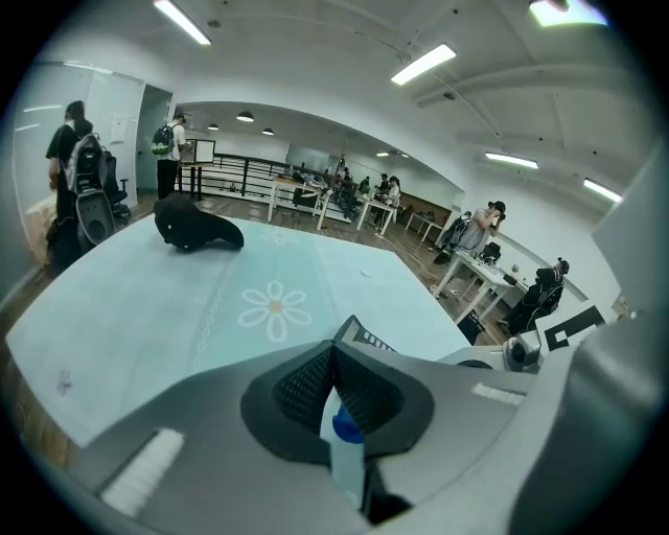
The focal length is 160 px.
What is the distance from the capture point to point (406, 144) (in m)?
3.01

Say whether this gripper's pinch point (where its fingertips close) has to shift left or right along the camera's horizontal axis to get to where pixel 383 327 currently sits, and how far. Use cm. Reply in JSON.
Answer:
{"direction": "right", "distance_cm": 10.6}

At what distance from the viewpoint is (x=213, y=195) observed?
2910mm

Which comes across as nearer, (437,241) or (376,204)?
(376,204)

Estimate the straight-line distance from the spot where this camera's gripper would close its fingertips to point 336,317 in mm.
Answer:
219

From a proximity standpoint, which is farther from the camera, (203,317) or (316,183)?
(316,183)

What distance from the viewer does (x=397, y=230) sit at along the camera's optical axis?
17.083 feet

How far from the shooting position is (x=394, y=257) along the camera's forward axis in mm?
743

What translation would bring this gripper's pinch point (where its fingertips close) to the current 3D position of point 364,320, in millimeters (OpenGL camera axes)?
(63, -71, -226)

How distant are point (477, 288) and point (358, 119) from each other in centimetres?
474.0

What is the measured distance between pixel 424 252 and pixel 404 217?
2.25 metres

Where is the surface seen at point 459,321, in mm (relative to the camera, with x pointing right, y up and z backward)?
(1501, -676, -1509)

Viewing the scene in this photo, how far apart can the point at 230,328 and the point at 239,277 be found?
0.14 metres

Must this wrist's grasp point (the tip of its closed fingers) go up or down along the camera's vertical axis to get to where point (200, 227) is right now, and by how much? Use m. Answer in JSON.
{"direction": "up", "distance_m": 0.145}

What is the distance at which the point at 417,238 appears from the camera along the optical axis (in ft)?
17.07

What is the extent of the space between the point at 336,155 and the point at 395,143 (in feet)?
6.46

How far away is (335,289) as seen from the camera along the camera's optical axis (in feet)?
1.30

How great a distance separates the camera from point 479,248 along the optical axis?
1597mm

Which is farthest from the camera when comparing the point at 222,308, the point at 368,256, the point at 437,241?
the point at 437,241

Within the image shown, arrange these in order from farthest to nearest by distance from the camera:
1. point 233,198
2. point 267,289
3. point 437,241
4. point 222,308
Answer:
1. point 437,241
2. point 233,198
3. point 267,289
4. point 222,308

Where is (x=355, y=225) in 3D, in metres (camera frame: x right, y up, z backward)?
(0.609, 1.019, -3.991)

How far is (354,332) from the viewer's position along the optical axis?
25.7 cm

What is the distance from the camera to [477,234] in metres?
1.63

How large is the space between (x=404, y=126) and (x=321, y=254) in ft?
13.82

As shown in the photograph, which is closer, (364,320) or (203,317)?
(203,317)

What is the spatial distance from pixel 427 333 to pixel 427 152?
4628 millimetres

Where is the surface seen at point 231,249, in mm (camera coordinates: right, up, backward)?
(-287, 43, -403)
